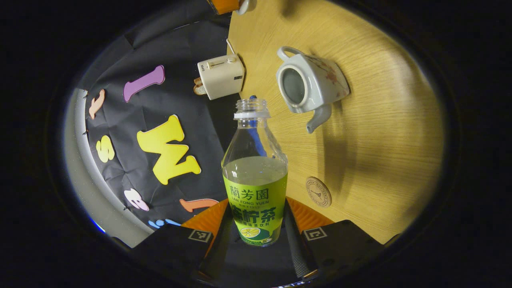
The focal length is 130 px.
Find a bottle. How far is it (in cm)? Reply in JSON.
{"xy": [255, 161], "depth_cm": 8.5}
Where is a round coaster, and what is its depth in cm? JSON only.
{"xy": [319, 189], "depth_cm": 23.3}
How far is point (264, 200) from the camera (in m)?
0.085
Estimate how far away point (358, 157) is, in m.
0.119
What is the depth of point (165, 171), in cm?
54.4
